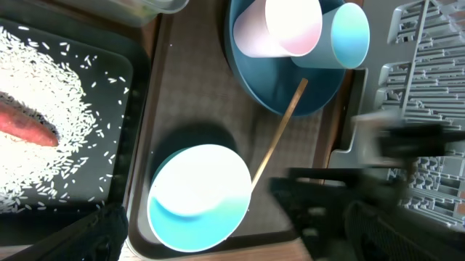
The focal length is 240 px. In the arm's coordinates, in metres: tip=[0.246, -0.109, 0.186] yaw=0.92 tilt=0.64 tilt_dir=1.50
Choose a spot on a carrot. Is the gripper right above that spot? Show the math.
Carrot: pixel (22, 126)
Going straight down, the gripper lands at: (141, 143)
Error right in the image ≈ -0.095 m
Error up in the image ≈ 0.024 m
Image right, in the arm's axes = (cos(yaw), sin(yaw)) = (cos(0.92), sin(0.92)) = (0.606, 0.796)
Image up, in the arm's axes = (-sin(yaw), cos(yaw)) = (-0.796, 0.606)
Move = error right × image right + error up × image up = -0.095 × (0.606, 0.796) + 0.024 × (-0.796, 0.606) = (-0.077, -0.061) m
New position = tip + move = (0.246, -0.109) + (-0.077, -0.061) = (0.169, -0.170) m
Distance to move = √((-0.077)² + (-0.061)²) = 0.098 m
Lined up (within 0.02 m)? 0.098 ≥ 0.02, so no
